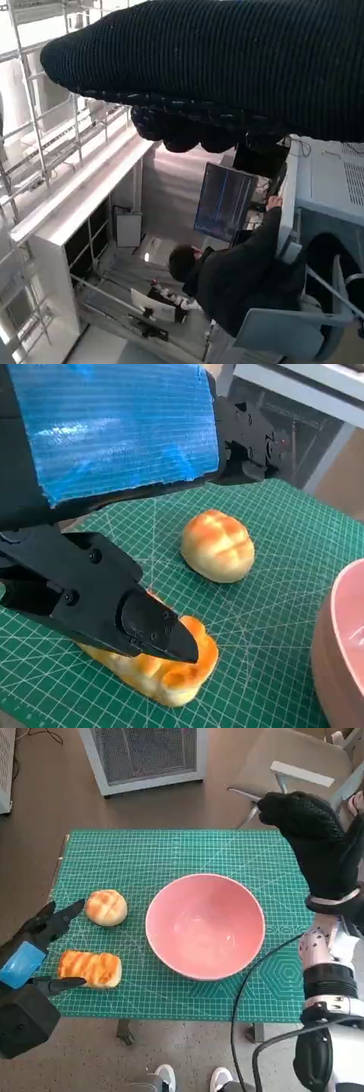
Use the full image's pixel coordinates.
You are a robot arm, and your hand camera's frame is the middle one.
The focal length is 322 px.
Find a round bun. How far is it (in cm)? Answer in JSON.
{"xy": [218, 546], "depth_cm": 30.6}
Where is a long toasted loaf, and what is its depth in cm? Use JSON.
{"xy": [155, 671], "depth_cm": 21.4}
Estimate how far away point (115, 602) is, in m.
0.089
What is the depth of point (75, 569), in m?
0.079
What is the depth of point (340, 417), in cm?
115.4
